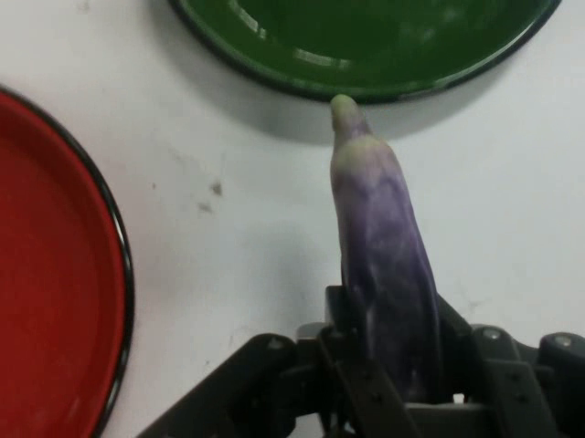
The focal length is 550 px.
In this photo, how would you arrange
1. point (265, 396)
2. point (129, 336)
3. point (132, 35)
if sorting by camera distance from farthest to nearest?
point (132, 35)
point (129, 336)
point (265, 396)

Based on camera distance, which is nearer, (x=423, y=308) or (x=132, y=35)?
(x=423, y=308)

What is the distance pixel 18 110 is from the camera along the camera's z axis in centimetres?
27.5

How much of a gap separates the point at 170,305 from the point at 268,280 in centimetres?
5.2

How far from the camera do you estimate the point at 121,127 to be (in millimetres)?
303

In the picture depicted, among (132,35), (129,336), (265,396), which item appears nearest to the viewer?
(265,396)

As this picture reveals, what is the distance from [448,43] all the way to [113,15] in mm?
184

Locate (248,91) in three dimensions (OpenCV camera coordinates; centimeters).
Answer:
(-2.4, -6.9, 30.1)

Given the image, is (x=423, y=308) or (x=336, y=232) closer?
(x=423, y=308)

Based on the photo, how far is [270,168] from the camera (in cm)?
29.4

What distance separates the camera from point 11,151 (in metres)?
0.29

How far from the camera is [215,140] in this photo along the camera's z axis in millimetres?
298

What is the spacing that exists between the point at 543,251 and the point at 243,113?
0.17 meters

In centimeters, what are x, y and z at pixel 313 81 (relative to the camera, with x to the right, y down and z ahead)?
(1.0, -6.8, 27.2)

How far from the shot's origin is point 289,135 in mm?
296

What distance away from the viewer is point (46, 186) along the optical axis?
0.959ft

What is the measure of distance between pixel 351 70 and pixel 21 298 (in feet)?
0.67

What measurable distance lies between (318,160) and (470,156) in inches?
3.10

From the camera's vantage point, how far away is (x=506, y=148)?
0.29 m

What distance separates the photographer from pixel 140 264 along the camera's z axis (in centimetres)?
29.0

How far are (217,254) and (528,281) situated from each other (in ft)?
0.52

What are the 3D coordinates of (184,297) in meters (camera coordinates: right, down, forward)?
(-0.056, 0.041, 0.286)

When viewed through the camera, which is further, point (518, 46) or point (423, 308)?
point (518, 46)
